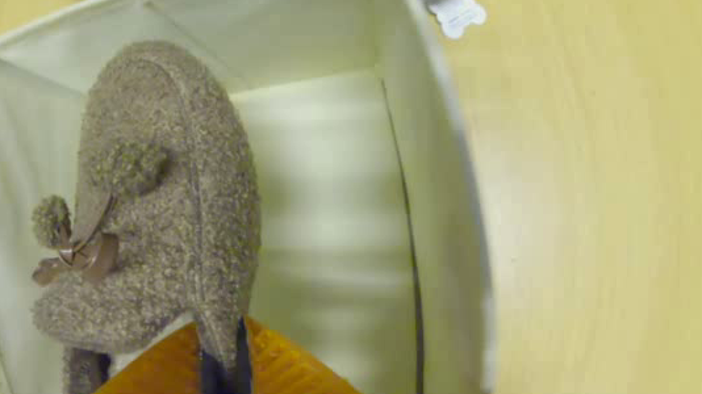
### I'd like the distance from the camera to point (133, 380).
3.7 inches

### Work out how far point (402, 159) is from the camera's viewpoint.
10.5 inches

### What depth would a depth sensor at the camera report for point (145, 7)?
5.6 inches

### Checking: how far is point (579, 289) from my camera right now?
10.6 inches

